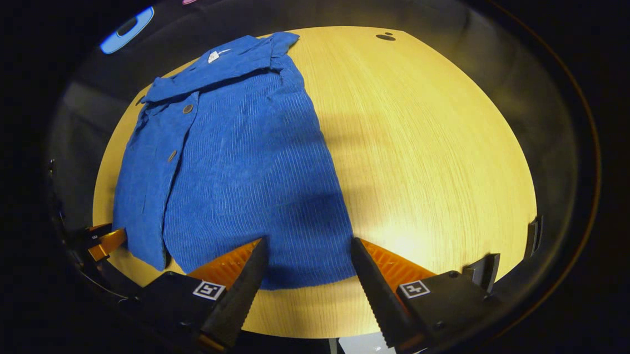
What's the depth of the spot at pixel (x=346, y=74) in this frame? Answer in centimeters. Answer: Around 23 centimeters.
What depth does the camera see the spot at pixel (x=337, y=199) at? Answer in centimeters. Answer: Roughly 16 centimeters.
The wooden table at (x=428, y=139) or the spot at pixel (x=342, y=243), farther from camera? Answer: That would be the wooden table at (x=428, y=139).
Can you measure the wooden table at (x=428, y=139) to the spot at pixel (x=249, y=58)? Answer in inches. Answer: Approximately 15 inches.
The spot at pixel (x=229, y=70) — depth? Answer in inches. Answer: 10 inches, roughly.
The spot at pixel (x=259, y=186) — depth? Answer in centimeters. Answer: About 16 centimeters.
